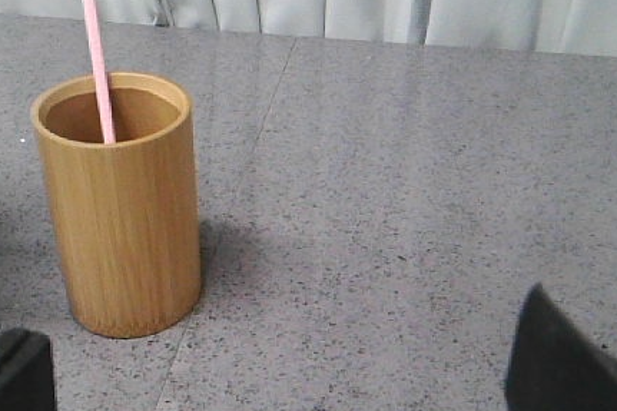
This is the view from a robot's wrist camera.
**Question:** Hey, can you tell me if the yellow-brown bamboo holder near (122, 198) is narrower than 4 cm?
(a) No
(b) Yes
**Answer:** a

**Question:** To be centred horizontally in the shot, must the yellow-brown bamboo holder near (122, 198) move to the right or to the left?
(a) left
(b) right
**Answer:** b

